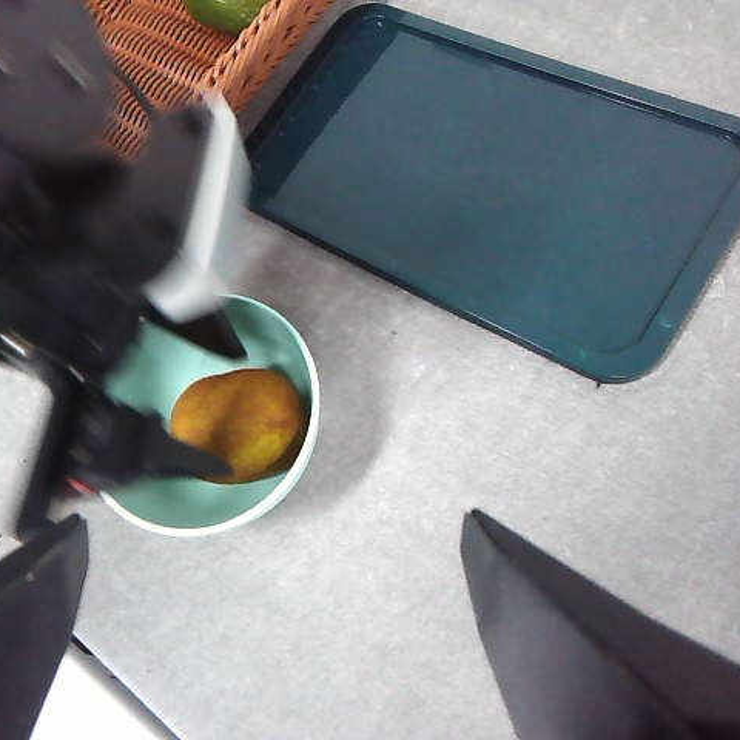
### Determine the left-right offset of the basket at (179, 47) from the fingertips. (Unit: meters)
0.066 meters left, roughly.

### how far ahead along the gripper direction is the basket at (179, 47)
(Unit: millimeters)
Close to 428 millimeters.

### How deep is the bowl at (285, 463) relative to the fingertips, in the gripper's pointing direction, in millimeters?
About 197 millimeters along the axis.

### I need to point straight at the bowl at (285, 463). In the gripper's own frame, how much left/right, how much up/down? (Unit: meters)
It's 0.005 meters right and 0.095 meters down in the gripper's frame.

